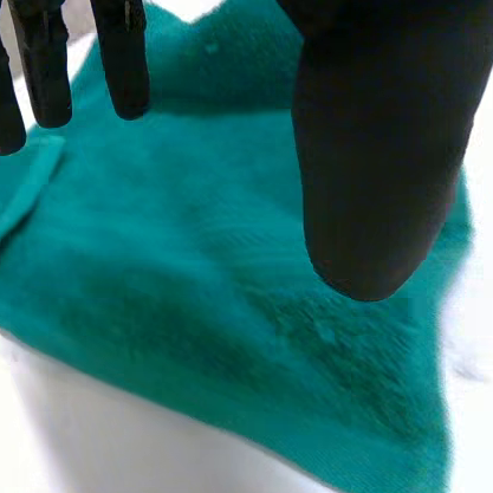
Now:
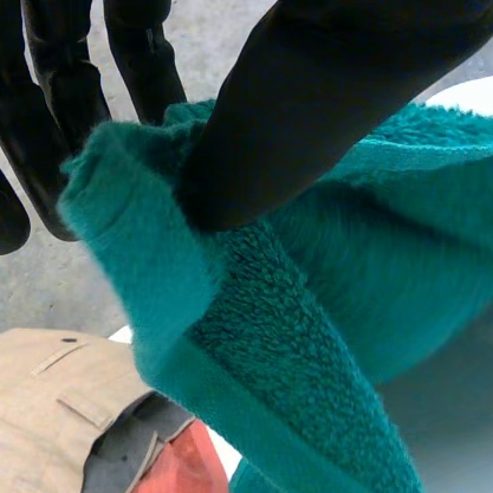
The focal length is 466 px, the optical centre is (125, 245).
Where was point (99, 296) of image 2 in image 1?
out of view
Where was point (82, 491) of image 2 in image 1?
out of view
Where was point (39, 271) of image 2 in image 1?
out of view
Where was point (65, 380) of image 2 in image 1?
out of view
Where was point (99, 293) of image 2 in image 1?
out of view
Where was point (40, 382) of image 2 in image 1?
out of view
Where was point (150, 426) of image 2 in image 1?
out of view
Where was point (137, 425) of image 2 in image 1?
out of view
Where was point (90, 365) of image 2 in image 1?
out of view
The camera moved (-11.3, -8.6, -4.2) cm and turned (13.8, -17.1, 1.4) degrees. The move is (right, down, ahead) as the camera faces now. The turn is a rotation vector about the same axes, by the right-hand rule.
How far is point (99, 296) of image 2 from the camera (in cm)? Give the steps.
Match in image 1: out of view, so can't triangulate
Estimated depth ~ 75.2 cm
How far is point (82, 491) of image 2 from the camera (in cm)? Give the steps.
Match in image 1: out of view, so can't triangulate
Estimated depth ~ 35.5 cm
